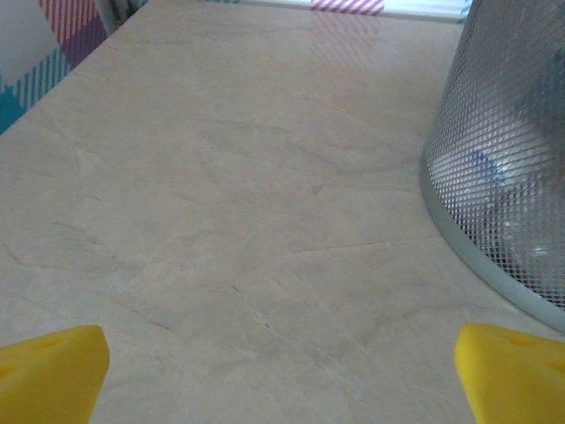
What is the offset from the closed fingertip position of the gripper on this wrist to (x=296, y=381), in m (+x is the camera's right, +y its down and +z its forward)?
(0.008, 0.044, 0.069)

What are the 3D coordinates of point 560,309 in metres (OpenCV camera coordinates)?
(0.140, 0.048, 0.170)

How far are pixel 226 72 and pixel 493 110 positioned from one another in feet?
0.794

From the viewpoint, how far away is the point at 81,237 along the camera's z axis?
0.213 metres

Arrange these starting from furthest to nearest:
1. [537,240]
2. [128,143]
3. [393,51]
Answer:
1. [393,51]
2. [128,143]
3. [537,240]

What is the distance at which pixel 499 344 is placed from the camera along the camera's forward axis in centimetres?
7.7

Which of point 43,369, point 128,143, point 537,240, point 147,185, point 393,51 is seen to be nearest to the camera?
point 43,369

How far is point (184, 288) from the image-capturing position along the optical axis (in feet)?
0.629

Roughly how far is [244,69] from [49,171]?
0.192 metres

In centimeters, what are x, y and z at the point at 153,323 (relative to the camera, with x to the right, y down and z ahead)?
(-6.5, 5.7, 17.9)

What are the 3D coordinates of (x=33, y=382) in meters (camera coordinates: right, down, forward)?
(-0.047, 0.033, 0.067)

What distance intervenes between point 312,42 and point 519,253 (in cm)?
29.4

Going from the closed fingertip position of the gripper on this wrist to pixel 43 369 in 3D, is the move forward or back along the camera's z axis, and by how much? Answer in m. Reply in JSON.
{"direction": "back", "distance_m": 0.023}

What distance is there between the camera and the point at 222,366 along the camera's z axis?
166mm

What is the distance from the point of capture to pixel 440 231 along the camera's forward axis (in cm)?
21.3

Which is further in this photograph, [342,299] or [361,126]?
[361,126]

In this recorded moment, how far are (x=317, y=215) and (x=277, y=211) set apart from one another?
0.084ft

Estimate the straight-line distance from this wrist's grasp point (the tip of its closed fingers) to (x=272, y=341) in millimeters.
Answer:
86

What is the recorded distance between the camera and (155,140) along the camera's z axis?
0.268 metres

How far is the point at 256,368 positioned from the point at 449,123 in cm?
16.9

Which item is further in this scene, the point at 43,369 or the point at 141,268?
the point at 141,268

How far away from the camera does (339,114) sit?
28.9 cm

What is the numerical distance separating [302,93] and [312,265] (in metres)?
0.174

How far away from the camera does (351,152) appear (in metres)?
0.259

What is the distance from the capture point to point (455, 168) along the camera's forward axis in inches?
7.57

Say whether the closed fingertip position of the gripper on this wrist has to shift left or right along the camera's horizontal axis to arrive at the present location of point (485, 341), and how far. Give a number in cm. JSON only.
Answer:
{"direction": "right", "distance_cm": 4.8}

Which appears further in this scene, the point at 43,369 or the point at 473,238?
the point at 473,238
